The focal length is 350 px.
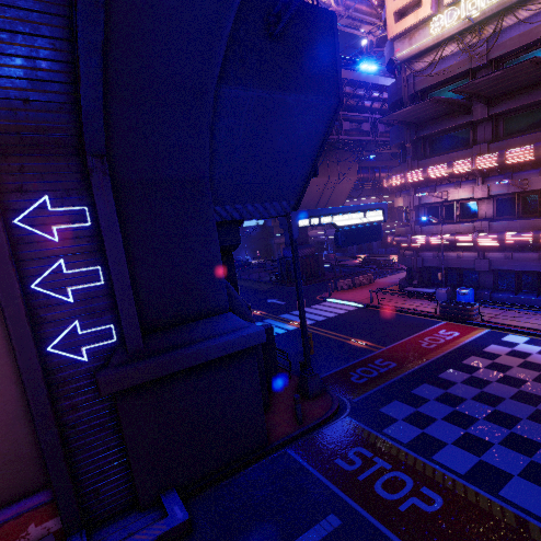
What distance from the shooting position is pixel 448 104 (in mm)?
21032

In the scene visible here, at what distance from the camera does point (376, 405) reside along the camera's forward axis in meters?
12.6

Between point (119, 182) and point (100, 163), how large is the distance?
0.69 m

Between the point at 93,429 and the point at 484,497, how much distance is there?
9691mm

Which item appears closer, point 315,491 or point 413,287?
point 315,491

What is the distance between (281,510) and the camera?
854cm

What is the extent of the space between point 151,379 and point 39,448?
3.09 meters

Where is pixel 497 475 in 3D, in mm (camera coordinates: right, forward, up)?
(5939, 8508, -5367)

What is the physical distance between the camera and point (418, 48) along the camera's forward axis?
2287cm

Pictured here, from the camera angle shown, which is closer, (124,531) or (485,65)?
(124,531)

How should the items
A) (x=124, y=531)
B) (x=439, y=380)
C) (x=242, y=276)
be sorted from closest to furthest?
(x=124, y=531) < (x=439, y=380) < (x=242, y=276)

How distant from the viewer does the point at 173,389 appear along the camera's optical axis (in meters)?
9.31

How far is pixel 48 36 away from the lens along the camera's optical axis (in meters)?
6.35

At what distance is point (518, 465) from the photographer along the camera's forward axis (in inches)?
343

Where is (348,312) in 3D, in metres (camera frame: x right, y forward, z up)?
(5.85, 25.45, -3.17)

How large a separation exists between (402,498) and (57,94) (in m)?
11.8

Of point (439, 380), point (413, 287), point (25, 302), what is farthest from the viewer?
point (413, 287)

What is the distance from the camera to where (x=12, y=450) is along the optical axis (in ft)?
27.4

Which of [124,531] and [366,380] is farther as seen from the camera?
[366,380]

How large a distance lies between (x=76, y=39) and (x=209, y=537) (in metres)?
10.5

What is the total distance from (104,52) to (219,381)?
807 centimetres

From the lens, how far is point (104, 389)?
8.20m

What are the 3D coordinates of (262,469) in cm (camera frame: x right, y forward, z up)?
(-22, 1018, -594)
